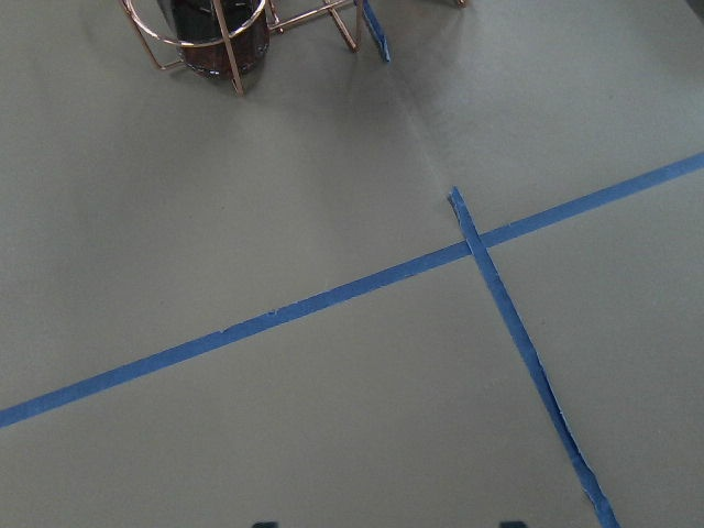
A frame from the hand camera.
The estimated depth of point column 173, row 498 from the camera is 290 millimeters.
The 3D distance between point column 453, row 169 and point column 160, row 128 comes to 207 millimeters.
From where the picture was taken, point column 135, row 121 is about 362 millimeters away.
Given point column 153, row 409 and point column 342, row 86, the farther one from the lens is point column 342, row 86.
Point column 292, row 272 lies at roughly 329 millimeters from the camera.
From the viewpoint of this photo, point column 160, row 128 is 360 millimeters away.
